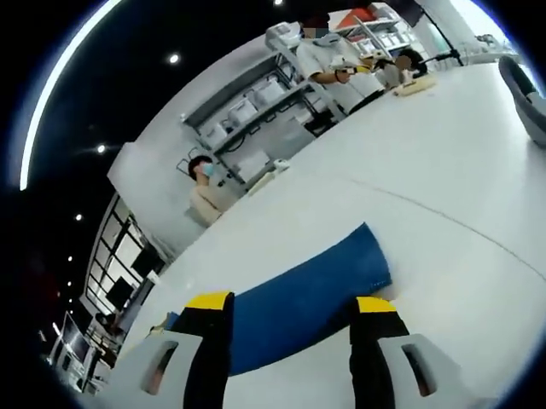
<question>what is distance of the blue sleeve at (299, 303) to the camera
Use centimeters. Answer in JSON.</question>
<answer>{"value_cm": 15.3}</answer>
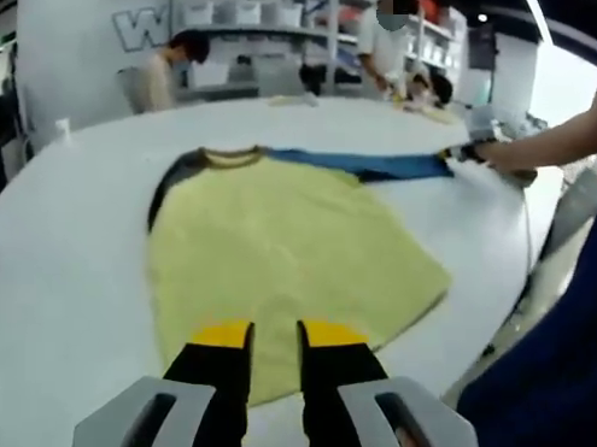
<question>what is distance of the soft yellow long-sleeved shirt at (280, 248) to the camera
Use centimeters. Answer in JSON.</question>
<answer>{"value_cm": 29.8}</answer>
